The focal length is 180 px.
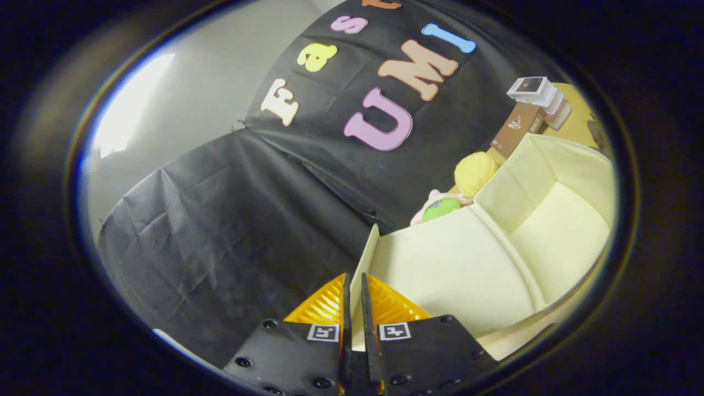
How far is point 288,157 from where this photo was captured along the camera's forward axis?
0.950 meters

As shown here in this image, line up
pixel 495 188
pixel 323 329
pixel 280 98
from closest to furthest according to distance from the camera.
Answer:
pixel 323 329 < pixel 495 188 < pixel 280 98

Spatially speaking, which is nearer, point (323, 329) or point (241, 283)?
point (323, 329)

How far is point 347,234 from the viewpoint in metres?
0.921

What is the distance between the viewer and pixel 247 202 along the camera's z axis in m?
0.725

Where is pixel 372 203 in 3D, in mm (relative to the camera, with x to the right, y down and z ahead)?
(87, -9, 1021)

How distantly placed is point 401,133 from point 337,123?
32.5cm

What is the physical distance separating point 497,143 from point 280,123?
1078mm

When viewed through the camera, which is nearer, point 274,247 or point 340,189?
point 274,247

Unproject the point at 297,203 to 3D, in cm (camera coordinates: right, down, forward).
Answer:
(-30.1, -1.2, 89.0)

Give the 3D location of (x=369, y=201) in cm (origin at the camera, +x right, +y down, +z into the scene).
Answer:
(7.4, -2.3, 101.5)

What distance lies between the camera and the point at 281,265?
677 millimetres

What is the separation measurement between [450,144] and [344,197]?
66.6 centimetres

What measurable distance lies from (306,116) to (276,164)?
13.59 inches

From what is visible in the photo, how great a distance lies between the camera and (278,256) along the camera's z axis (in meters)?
0.689

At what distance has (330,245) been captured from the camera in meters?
0.851

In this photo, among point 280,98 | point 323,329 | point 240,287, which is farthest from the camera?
point 280,98

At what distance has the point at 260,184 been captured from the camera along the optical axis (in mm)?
803

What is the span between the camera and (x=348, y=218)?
952mm

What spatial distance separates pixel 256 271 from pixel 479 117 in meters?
1.276

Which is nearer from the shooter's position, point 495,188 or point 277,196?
point 495,188

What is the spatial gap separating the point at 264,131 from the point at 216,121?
0.546 metres

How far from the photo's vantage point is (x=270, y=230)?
2.394 ft
